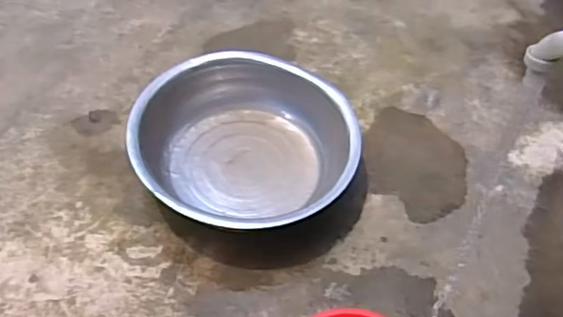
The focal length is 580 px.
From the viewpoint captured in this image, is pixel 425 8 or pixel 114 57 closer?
pixel 114 57

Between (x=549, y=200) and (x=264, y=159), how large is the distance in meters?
0.851

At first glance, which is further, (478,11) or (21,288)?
(478,11)

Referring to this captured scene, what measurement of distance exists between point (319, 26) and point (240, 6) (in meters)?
0.306

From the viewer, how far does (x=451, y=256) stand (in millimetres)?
1562

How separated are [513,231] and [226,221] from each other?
0.823 m

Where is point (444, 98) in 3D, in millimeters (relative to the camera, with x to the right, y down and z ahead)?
(546, -200, 1935)

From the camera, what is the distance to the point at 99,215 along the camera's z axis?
1.599 meters

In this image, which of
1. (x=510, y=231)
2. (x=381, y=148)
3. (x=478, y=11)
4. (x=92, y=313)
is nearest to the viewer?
(x=92, y=313)

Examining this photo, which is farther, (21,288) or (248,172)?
(248,172)

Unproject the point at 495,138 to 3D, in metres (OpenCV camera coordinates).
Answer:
(0.679, -0.062, 1.827)

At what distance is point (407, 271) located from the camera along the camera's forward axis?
1.537 metres

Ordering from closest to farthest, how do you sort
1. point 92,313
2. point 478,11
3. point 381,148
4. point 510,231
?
point 92,313 → point 510,231 → point 381,148 → point 478,11

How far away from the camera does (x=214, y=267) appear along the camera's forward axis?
1544 millimetres

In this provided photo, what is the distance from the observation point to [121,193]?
1.648 m

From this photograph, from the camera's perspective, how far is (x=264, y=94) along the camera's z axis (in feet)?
5.620

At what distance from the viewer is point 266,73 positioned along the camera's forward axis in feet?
5.543

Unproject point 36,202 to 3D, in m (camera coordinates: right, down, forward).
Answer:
(-0.680, 0.123, 1.601)

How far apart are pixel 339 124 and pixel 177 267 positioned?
600 millimetres

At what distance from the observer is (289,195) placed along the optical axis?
167.1 cm

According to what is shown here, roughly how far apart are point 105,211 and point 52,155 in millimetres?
262

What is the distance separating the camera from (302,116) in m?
1.720

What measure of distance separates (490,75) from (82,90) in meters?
1.370
